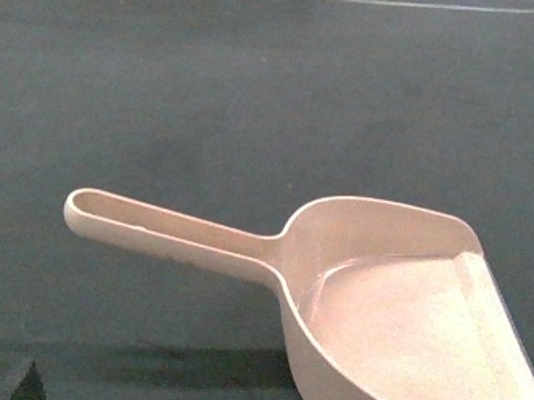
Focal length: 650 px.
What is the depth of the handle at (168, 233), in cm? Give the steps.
Real size ≈ 12.2 cm
Opposite edges: (64, 206), (266, 260)
Apparent size = √((266 − 64)² + (260 − 206)²) = 209 px
Depth = focal length × real size ÷ apparent size = 650 × 12.2 ÷ 209 = 37.9 cm
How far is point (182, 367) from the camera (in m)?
0.392
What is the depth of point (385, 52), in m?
1.068
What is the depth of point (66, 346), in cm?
40.3
